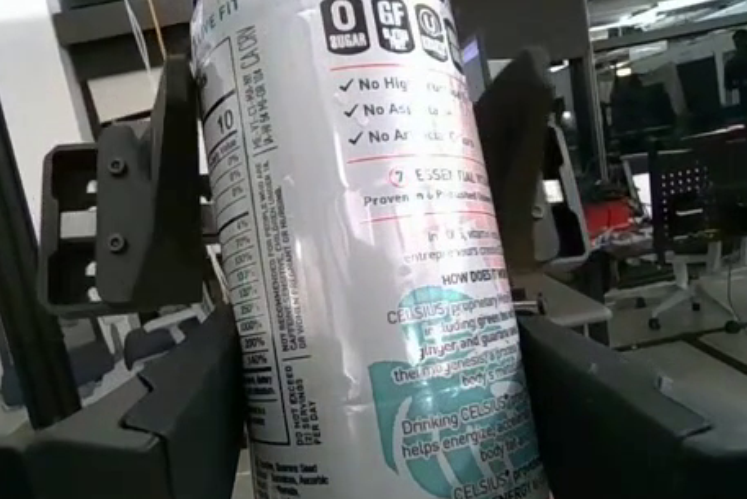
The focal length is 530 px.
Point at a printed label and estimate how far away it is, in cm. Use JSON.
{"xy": [350, 190], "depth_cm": 8.6}
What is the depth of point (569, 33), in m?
3.23
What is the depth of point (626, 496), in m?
0.07
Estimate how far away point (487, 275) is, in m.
0.09
